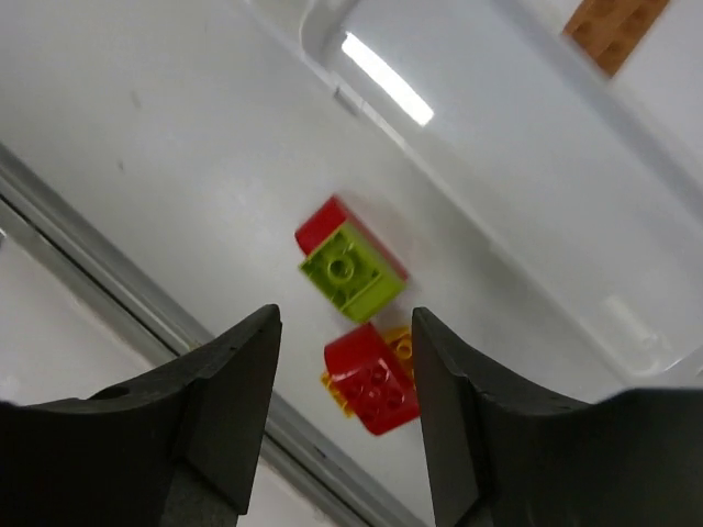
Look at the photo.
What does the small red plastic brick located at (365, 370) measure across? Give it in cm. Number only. 3.4
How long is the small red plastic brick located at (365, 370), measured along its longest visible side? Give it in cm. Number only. 5.7
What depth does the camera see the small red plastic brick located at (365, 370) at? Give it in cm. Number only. 22.9
